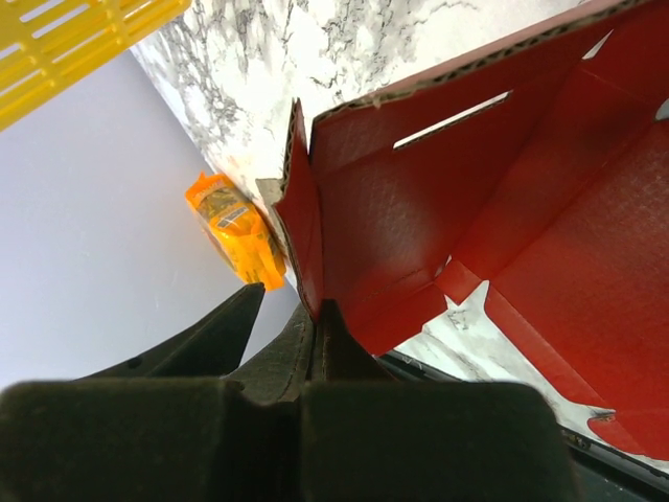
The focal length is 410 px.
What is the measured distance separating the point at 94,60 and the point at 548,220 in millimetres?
285

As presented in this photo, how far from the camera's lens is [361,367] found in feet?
0.276

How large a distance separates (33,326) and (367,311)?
0.682 metres

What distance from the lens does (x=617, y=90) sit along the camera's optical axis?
0.339ft

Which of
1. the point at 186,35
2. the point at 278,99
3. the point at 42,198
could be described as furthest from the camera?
the point at 42,198

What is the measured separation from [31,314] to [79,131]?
0.309 metres

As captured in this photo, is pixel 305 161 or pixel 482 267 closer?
pixel 305 161

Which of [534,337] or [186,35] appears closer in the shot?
[534,337]

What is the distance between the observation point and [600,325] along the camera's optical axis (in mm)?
158

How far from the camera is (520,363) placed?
0.235m

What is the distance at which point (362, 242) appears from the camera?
0.137 metres

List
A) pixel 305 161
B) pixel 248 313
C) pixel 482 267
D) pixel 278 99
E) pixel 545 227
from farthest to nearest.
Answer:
pixel 278 99, pixel 248 313, pixel 482 267, pixel 545 227, pixel 305 161

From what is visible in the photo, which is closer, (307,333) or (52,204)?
(307,333)

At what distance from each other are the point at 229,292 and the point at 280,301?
9.7 centimetres

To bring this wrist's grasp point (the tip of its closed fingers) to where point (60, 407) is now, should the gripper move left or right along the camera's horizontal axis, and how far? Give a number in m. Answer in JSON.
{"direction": "left", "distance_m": 0.016}

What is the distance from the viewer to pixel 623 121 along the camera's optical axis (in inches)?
4.21

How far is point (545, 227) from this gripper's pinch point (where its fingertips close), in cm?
8.8

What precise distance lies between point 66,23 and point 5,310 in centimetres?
60.3

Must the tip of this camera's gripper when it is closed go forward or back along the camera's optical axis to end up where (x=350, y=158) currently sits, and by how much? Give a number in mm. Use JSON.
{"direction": "back", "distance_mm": 53}

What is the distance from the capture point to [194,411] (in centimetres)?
3.3

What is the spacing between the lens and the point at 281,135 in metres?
0.332

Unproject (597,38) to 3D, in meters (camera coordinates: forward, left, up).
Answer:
(0.097, -0.062, 0.051)

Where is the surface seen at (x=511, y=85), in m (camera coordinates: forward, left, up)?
(0.100, -0.043, 0.041)

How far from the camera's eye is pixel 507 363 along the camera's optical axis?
0.247 meters

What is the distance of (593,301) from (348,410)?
6.09 inches

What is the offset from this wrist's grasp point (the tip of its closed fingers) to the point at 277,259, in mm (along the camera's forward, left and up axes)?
(474, 84, 10)

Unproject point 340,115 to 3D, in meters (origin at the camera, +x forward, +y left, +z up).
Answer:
(0.083, -0.001, 0.028)
